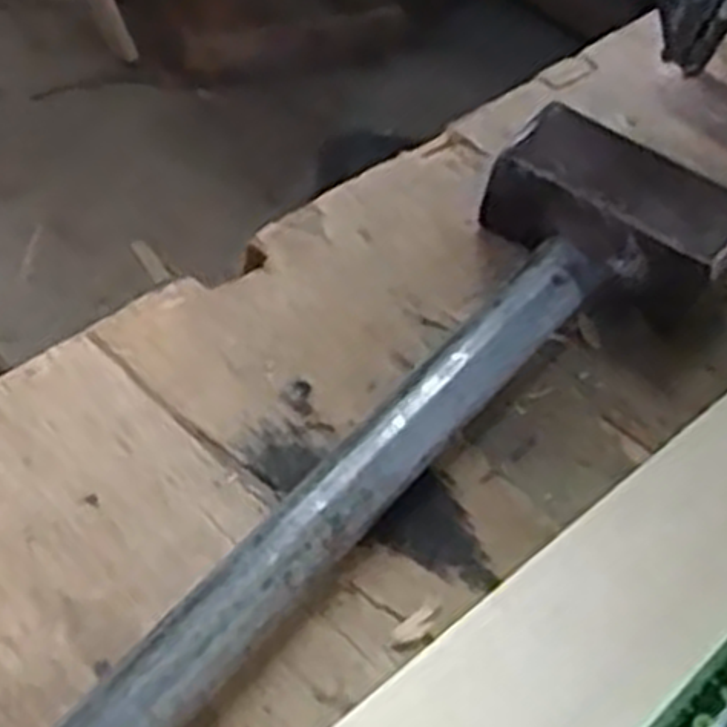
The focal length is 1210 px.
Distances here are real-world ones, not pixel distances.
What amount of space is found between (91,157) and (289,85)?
0.25 metres

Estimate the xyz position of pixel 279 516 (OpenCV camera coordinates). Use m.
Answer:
(-0.021, 0.038, 0.296)

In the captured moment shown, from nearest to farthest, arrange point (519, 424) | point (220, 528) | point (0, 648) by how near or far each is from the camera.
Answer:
point (0, 648) < point (220, 528) < point (519, 424)

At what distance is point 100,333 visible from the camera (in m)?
0.36

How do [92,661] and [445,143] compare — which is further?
[445,143]

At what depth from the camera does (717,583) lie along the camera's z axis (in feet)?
1.06

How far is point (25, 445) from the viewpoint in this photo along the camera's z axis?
1.084 feet

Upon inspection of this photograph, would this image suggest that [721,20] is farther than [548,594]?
Yes

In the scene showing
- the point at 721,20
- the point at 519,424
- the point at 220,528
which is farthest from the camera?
the point at 721,20

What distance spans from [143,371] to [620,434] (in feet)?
0.47

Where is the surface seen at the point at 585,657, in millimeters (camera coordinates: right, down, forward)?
(55, 73, 303)

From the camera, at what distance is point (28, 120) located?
1410mm

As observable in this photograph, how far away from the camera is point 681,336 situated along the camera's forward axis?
1.298 feet

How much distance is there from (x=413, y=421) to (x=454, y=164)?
14.4 centimetres

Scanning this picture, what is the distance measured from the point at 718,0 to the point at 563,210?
10.0 centimetres

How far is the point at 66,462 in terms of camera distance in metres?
0.33

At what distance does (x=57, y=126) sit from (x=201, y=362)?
1133mm

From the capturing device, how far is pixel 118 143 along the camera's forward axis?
1.40 m

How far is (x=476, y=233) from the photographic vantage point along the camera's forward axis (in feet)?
1.36

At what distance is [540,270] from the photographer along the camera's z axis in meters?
0.37

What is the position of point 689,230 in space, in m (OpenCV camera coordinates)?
(0.099, -0.040, 0.375)

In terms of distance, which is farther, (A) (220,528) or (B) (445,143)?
(B) (445,143)

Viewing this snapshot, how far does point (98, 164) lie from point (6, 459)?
1094 mm
